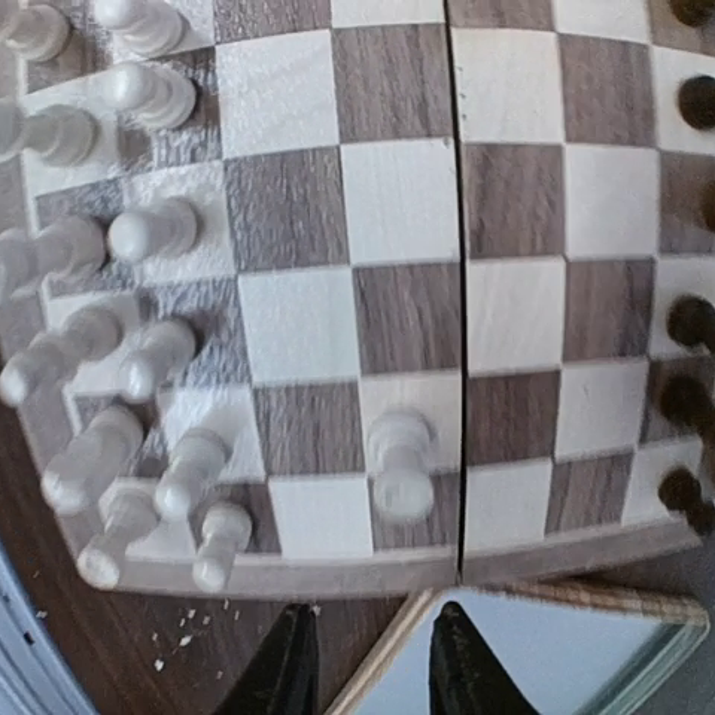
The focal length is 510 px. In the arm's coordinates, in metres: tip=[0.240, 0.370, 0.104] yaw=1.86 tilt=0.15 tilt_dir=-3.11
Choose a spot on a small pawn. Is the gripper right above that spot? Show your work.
Small pawn: at (227, 525)
Going straight down, the gripper lands at: (364, 486)
Error right in the picture ~ -0.042 m
Error up in the picture ~ -0.009 m
Picture right, in the arm's axes = (cos(yaw), sin(yaw)) = (cos(1.86), sin(1.86)) = (-0.285, 0.958)
Picture up, in the arm's axes = (-sin(yaw), cos(yaw)) = (-0.958, -0.285)
Move = error right * picture right + error up * picture up = -0.042 * (-0.285, 0.958) + (-0.009) * (-0.958, -0.285) = (0.021, -0.038) m
New position = tip + move = (0.240, 0.370) + (0.021, -0.038) = (0.261, 0.332) m
Distance to move = sqrt(0.021**2 + (-0.038)**2) = 0.043 m
Lined up (within 0.02 m)? 0.043 >= 0.02, so no
